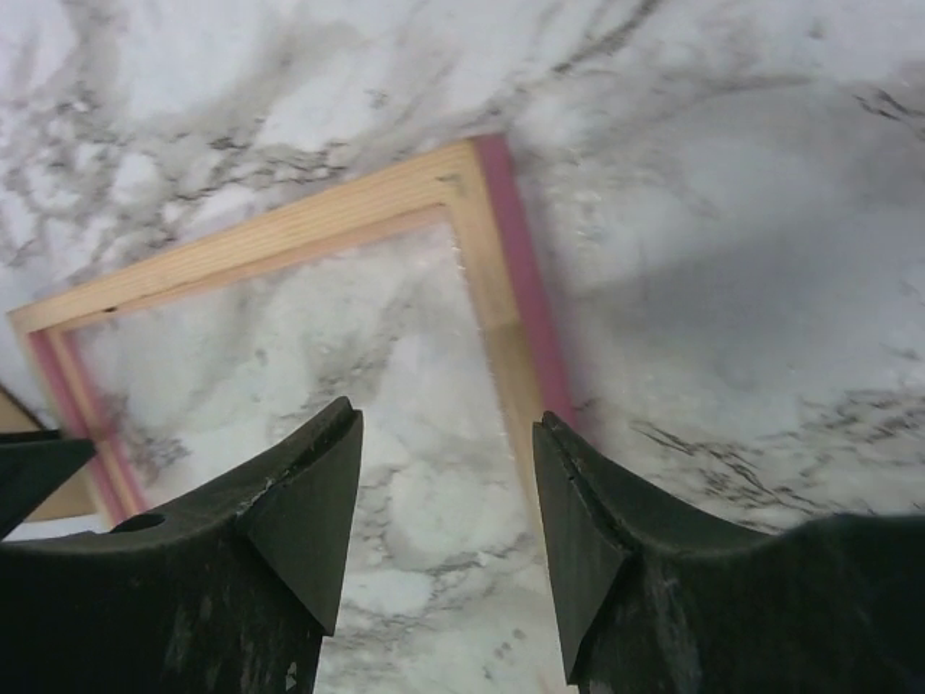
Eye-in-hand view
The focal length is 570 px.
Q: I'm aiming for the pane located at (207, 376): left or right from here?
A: left
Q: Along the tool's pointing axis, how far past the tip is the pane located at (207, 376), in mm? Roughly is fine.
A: around 95 millimetres
